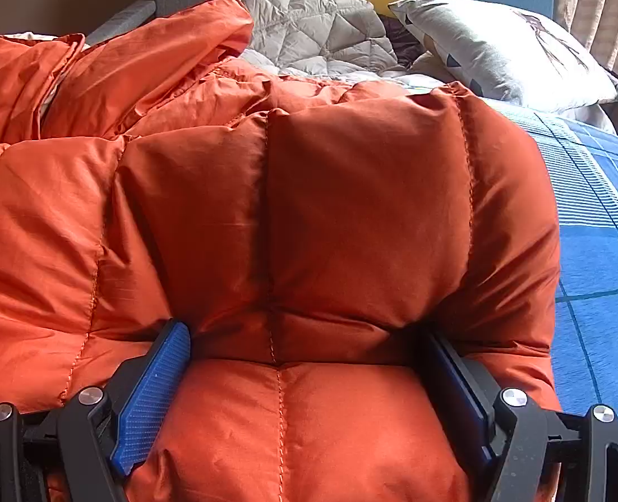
What is the depth value of point [360, 418]?
A) 4.5 centimeters
B) 8.9 centimeters
C) 2.3 centimeters
B
Which is nearer to the camera, would you say: point [219, 66] or point [485, 468]?
A) point [219, 66]
B) point [485, 468]
B
How distant is point [485, 468] from point [360, 418]?
A) 16.4 centimeters
B) 3.9 centimeters
C) 8.0 centimeters
B
Can you estimate how far point [219, 66] is from point [130, 310]?
A) 16.8 centimeters
B) 9.8 centimeters
A
distance from point [276, 229] to point [589, 227]?
A) 64.1 centimeters
B) 38.4 centimeters
C) 23.0 centimeters
C
Work out how far point [312, 86] is from the camera's viewpoint.
A) 18.9 centimeters
B) 34.9 centimeters
A
I want to know how far point [130, 310] is from the camera.
A) 11.1 centimeters
B) 23.4 centimeters
C) 5.2 centimeters
D) 49.5 centimeters
A
